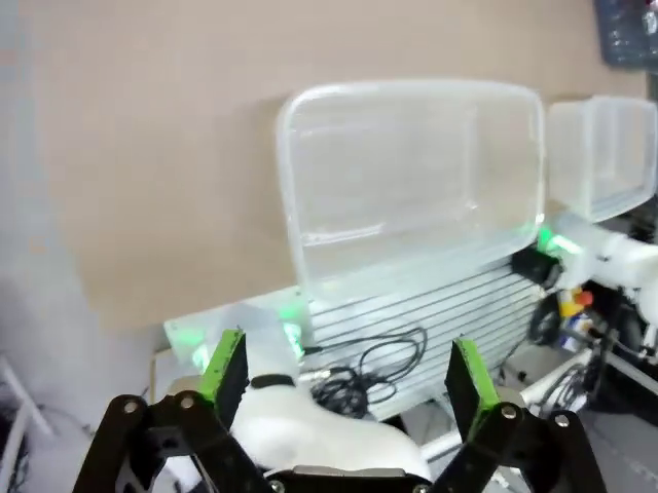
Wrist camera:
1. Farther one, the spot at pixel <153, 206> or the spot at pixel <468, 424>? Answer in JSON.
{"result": "spot at pixel <153, 206>"}
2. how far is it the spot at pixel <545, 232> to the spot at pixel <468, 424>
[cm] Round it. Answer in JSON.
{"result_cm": 86}
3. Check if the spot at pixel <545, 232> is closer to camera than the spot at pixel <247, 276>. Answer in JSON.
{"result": false}
